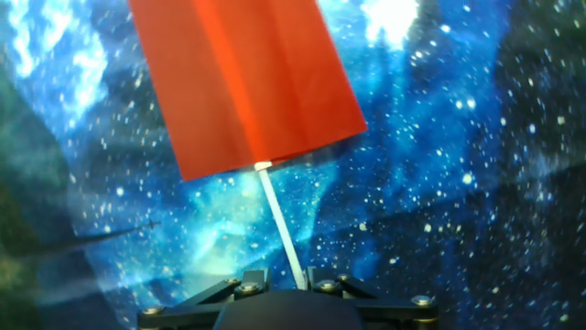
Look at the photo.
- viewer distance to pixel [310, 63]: 26.3 cm
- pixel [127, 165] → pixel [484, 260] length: 24.6 cm
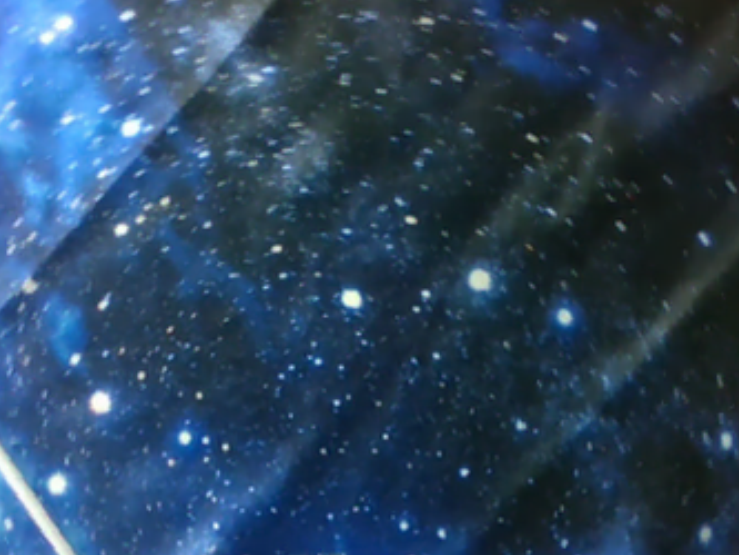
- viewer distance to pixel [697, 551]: 41.8 cm
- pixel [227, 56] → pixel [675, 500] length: 26.2 cm
